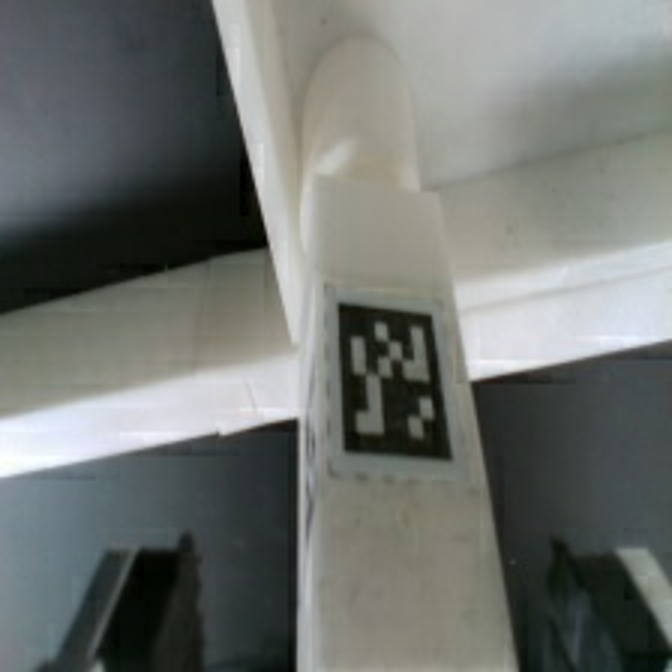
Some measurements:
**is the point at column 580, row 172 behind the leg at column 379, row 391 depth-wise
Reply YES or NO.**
YES.

